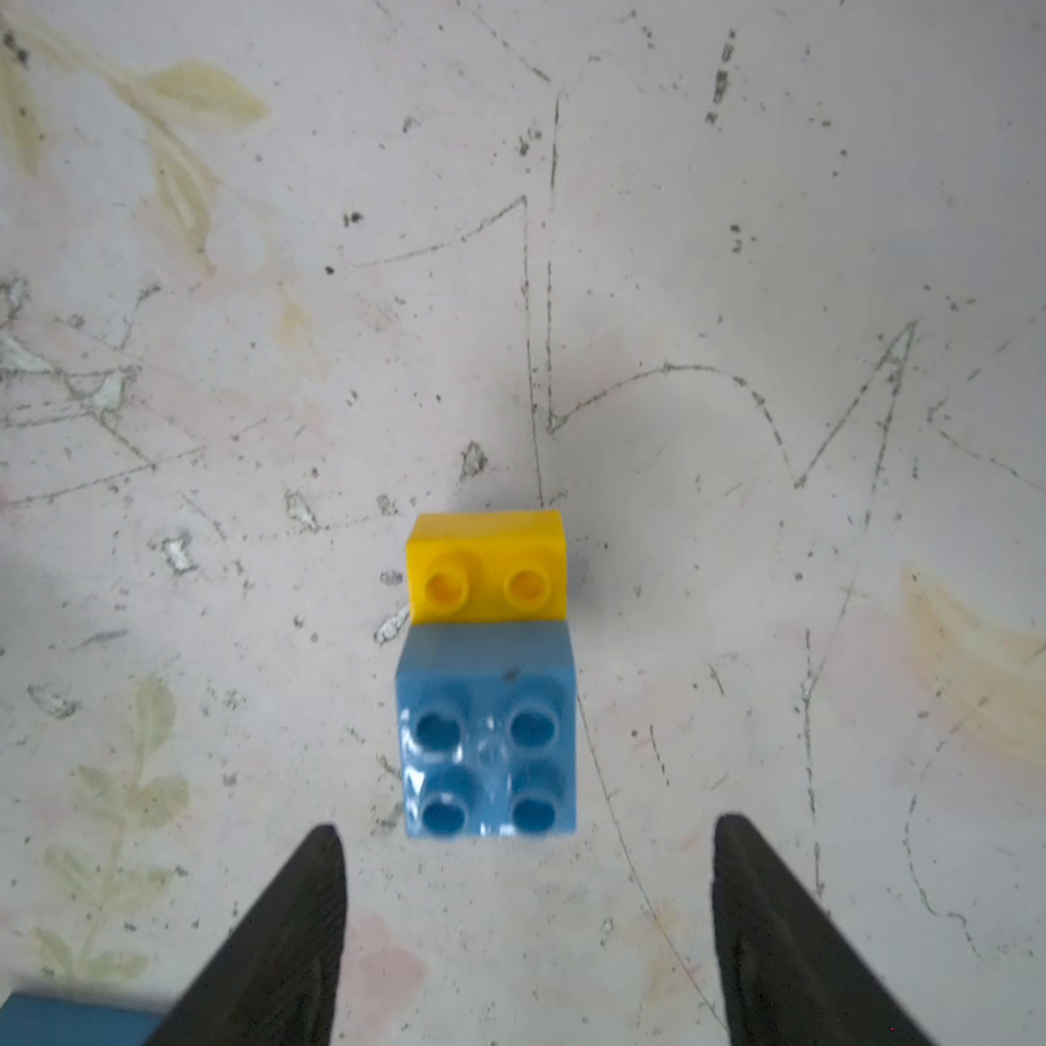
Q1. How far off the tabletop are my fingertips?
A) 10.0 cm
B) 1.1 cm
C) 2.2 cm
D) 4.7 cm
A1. A) 10.0 cm

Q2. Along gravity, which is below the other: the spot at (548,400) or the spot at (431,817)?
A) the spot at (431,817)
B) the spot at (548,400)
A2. B) the spot at (548,400)

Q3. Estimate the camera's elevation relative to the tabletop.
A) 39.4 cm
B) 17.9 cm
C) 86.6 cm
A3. B) 17.9 cm

